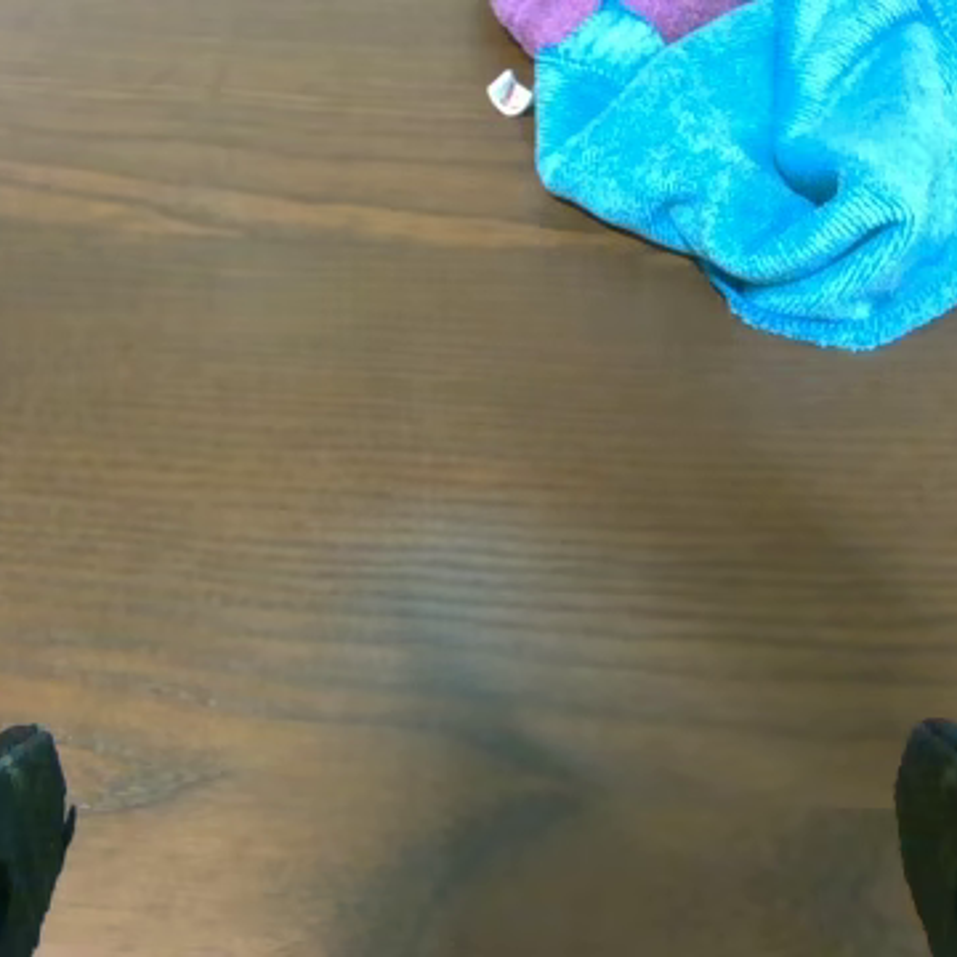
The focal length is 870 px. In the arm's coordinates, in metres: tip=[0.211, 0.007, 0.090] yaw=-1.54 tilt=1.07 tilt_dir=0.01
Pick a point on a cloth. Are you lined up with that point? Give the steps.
Cloth: pixel (809, 142)
Going straight down, the gripper lands at: (452, 938)
Error right in the image ≈ 0.110 m
Error up in the image ≈ 0.219 m
Image right, in the arm's axes = (cos(yaw), sin(yaw)) = (cos(-1.54), sin(-1.54)) = (0.031, -1.000)
Image up, in the arm's axes = (-sin(yaw), cos(yaw)) = (1.000, 0.031)
Move = error right × image right + error up × image up = 0.110 × (0.031, -1.000) + 0.219 × (1.000, 0.031) = (0.222, -0.103) m
New position = tip + move = (0.211, 0.007) + (0.222, -0.103) = (0.433, -0.096) m
Distance to move = √(0.222² + (-0.103)²) = 0.245 m
Lined up (within 0.02 m)? 0.245 ≥ 0.02, so no
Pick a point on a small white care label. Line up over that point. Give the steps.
Small white care label: pixel (509, 94)
Going straight down, the gripper lands at: (452, 938)
Error right in the image ≈ 0.018 m
Error up in the image ≈ 0.304 m
Image right, in the arm's axes = (cos(yaw), sin(yaw)) = (cos(-1.54), sin(-1.54)) = (0.031, -1.000)
Image up, in the arm's axes = (-sin(yaw), cos(yaw)) = (1.000, 0.031)
Move = error right × image right + error up × image up = 0.018 × (0.031, -1.000) + 0.304 × (1.000, 0.031) = (0.305, -0.009) m
New position = tip + move = (0.211, 0.007) + (0.305, -0.009) = (0.516, -0.002) m
Distance to move = √(0.305² + (-0.009)²) = 0.305 m
Lined up before the move (within 0.02 m)? 0.305 ≥ 0.02, so no
